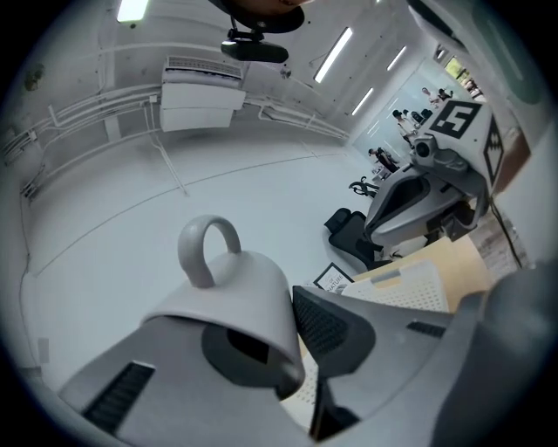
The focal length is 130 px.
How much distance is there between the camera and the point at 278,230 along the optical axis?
1118 millimetres

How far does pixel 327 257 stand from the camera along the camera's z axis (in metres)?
1.194

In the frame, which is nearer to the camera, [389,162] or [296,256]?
[296,256]

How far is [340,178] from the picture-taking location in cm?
242.2

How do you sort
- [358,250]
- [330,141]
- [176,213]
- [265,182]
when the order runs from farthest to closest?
[330,141] > [265,182] > [358,250] > [176,213]

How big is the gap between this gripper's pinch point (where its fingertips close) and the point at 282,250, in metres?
0.936

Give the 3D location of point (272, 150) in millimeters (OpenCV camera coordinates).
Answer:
(-121, -1119, 1857)

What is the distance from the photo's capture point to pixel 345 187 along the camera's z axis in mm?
2304

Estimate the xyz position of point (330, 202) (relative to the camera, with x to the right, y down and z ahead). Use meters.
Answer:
(0.697, -0.287, 1.738)

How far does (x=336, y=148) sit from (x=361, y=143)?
1.410 m

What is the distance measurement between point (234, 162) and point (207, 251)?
102.7 centimetres

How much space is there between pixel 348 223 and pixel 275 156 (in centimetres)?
134.8

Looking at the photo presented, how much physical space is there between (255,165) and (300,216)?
2.651ft

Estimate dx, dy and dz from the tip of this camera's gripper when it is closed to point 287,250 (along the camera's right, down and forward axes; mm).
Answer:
(48, 161, 942)

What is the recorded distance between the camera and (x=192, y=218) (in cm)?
84.8

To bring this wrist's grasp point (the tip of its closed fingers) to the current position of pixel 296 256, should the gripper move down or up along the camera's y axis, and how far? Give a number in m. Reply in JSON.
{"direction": "down", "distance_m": 0.213}

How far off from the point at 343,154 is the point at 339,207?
3.151 metres

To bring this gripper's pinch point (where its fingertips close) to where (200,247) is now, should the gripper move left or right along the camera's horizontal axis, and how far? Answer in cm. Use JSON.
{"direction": "left", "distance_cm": 5.2}

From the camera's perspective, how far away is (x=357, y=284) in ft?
0.990

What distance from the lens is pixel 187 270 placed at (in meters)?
0.063

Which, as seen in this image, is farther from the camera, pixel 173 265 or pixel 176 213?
pixel 176 213

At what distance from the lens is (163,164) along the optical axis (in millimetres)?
935

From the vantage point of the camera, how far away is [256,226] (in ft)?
3.437

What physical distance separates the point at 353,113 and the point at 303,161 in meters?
3.572

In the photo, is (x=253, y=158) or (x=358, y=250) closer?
(x=358, y=250)

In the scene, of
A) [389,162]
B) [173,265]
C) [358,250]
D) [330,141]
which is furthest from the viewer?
[330,141]

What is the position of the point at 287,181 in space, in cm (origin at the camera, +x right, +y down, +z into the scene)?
(8.5, -52.2, 156.6)
